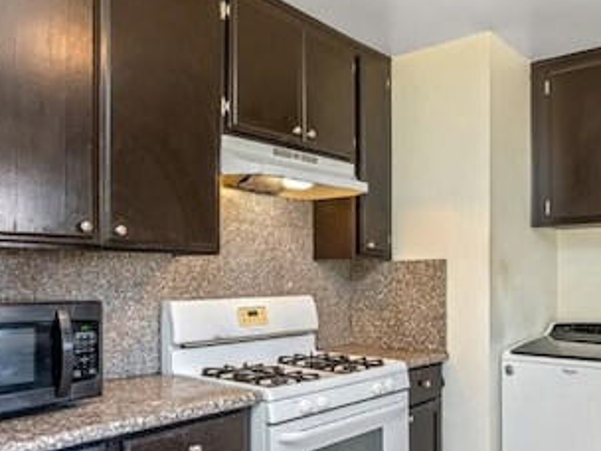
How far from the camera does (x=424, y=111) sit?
2908 mm

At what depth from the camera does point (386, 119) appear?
300 cm

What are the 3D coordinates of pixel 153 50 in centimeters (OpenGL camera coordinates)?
(-46, 57, -208)

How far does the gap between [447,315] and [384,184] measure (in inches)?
29.3

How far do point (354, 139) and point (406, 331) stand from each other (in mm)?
1002

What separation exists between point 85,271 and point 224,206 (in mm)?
663

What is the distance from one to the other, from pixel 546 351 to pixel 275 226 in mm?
1426

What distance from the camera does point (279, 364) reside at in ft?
8.24

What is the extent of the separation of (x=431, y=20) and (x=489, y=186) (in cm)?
79

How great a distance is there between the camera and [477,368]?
2.58 meters

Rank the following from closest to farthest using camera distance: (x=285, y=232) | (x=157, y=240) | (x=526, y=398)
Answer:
(x=157, y=240), (x=526, y=398), (x=285, y=232)

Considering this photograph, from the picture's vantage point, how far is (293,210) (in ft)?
9.72

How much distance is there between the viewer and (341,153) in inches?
107

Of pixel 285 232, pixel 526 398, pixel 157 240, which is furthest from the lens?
pixel 285 232

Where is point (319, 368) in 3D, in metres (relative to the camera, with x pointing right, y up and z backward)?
(0.09, -0.59, -2.34)

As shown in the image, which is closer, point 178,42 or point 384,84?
point 178,42

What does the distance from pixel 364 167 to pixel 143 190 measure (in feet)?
3.85

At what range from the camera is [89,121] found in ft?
6.32

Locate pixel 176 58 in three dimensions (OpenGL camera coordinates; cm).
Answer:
(-40, 56, -214)

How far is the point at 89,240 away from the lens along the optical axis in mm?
1906

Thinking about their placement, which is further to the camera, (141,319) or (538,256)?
(538,256)

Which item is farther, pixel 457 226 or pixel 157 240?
pixel 457 226

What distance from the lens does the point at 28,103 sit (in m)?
1.81
